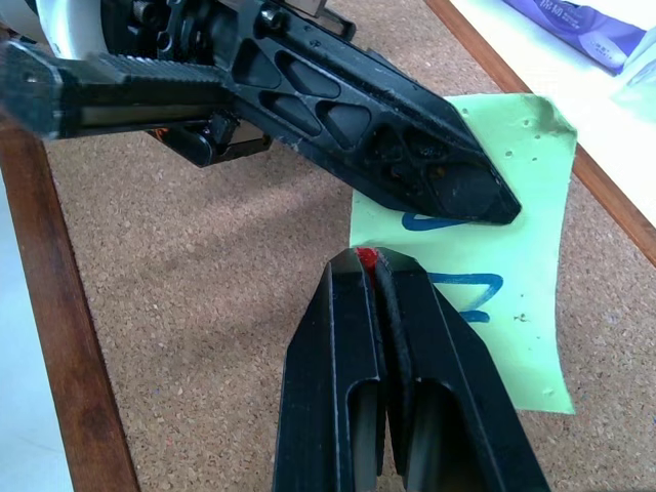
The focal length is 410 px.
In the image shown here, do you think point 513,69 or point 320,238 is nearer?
point 320,238

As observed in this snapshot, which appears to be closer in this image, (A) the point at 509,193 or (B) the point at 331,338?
(B) the point at 331,338

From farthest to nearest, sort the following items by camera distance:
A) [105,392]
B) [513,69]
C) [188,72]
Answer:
[513,69], [105,392], [188,72]

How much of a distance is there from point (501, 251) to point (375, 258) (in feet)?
0.103

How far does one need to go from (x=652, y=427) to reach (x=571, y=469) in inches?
1.82

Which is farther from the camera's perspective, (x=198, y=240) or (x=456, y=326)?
(x=198, y=240)

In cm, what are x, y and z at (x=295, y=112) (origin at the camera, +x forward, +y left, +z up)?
(9.6, 0.6, 3.2)

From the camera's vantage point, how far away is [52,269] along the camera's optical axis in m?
0.164

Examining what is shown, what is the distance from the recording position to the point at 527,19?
31.8cm

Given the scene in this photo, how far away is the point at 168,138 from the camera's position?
10.3 cm

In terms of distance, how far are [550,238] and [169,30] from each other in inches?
4.07

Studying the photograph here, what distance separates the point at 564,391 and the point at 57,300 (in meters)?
0.175

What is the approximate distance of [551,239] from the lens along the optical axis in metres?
0.095

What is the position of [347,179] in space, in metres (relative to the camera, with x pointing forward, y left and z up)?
(0.102, -0.006, 0.016)

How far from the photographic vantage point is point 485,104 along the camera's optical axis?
3.68 inches

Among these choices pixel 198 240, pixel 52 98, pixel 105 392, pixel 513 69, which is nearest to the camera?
pixel 52 98

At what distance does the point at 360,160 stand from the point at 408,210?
1.8 cm

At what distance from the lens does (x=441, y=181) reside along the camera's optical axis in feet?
0.321

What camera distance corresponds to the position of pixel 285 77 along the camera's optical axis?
0.092m

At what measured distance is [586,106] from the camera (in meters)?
0.280

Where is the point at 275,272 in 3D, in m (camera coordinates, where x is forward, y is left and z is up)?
(0.178, 0.021, -0.012)

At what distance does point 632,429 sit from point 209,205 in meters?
0.210

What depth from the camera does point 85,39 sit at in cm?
9.5
